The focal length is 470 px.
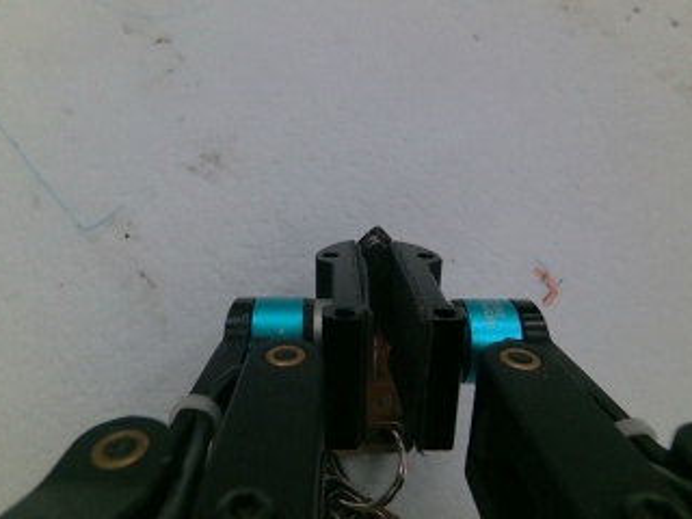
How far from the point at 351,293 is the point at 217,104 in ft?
0.33

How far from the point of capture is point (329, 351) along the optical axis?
0.264ft

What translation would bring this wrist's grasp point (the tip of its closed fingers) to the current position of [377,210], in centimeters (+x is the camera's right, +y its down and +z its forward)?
(0.4, -2.2, 2.9)

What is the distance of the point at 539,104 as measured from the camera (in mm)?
160

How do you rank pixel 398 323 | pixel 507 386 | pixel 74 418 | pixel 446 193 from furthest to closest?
pixel 446 193
pixel 74 418
pixel 398 323
pixel 507 386

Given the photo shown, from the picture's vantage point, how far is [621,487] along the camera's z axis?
50mm

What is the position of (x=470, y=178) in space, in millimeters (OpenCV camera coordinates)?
(39, -25, 148)

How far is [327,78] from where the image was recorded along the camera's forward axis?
0.525ft

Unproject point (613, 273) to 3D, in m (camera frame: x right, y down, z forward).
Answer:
(0.078, 0.004, 0.139)

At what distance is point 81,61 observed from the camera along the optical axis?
159 millimetres

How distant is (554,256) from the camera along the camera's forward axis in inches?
5.51

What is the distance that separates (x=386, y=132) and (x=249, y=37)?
6.2 cm

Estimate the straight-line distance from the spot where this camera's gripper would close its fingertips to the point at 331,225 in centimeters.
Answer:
3.3

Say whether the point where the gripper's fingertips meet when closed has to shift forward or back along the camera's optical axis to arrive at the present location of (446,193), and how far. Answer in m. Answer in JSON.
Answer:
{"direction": "forward", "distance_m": 0.032}

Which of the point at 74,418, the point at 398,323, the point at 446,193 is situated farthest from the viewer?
the point at 446,193

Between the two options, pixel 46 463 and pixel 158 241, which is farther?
pixel 158 241

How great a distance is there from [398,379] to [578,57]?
14.0 cm

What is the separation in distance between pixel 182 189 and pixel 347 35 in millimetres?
81

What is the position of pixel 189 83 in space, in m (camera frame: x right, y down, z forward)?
(-0.053, -0.060, 0.157)

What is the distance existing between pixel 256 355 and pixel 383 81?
120mm

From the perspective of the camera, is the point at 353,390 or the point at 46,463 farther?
the point at 46,463

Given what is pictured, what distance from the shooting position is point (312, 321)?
0.279 feet

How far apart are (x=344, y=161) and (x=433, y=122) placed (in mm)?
33

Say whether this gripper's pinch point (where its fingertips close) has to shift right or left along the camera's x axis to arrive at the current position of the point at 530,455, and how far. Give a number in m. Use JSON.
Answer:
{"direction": "right", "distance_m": 0.017}

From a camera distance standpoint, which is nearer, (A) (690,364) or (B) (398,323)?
(B) (398,323)

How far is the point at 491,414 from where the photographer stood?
0.07 meters

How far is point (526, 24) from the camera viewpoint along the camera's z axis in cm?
17.3
